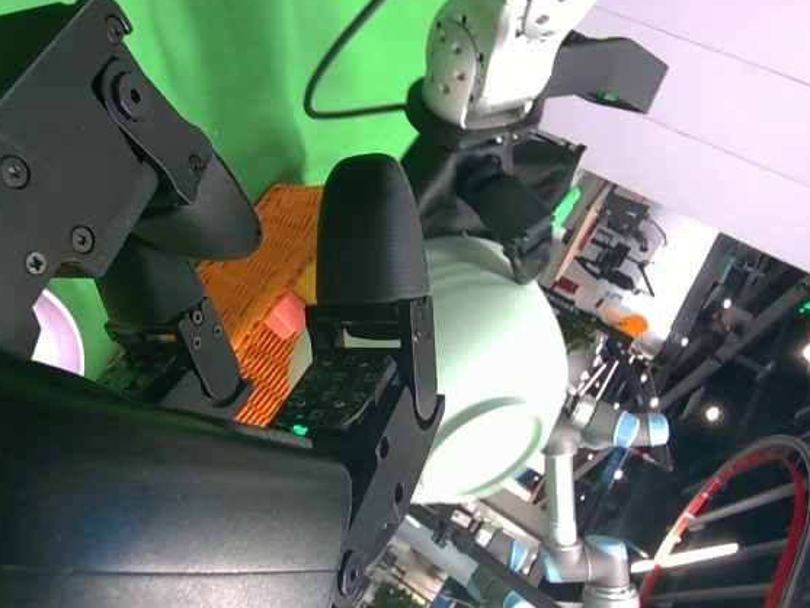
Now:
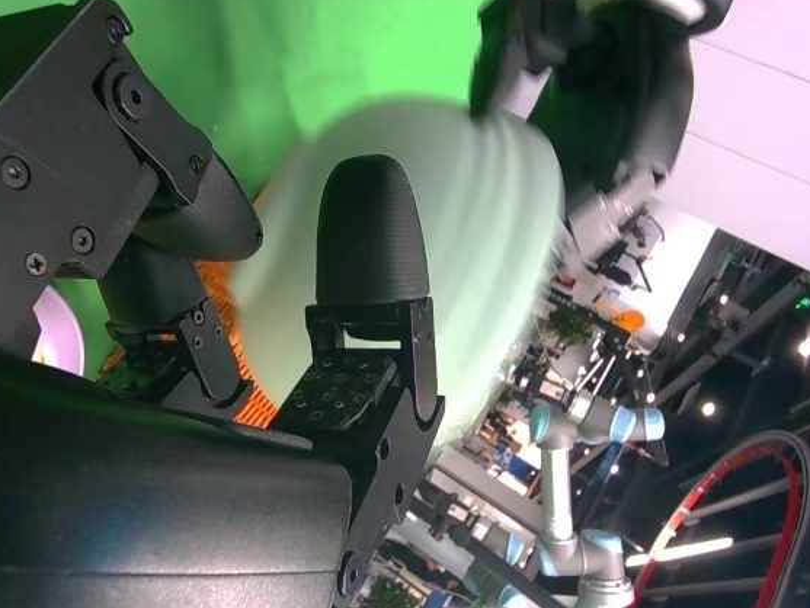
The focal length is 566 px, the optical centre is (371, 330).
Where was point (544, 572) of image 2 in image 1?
[548, 578]
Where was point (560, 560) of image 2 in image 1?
[564, 566]
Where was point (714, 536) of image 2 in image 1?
[719, 541]
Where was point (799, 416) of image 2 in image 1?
[803, 421]
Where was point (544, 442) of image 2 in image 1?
[547, 448]
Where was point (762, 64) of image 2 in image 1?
[763, 68]
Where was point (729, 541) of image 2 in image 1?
[734, 547]
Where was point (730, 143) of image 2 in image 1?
[732, 147]
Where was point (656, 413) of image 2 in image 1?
[660, 418]
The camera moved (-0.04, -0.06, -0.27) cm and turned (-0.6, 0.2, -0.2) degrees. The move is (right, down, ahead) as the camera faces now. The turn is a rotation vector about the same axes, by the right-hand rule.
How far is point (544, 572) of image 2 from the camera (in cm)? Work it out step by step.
Same point in image 1: (548, 578)
Lens distortion: small
Without the rotation = (548, 578) rotated by (0.6, -0.2, 0.2) degrees = (544, 571)
Parallax in y = 571 - 572 = -1 px, too small to triangulate
Depth ≈ 167.1 cm
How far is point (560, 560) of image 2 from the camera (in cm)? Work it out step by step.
Same point in image 1: (564, 566)
Lens distortion: small
Without the rotation = (564, 566) rotated by (0.6, -0.2, 0.2) degrees = (560, 559)
Parallax in y = 559 - 560 = -1 px, too small to triangulate
Depth ≈ 162.8 cm
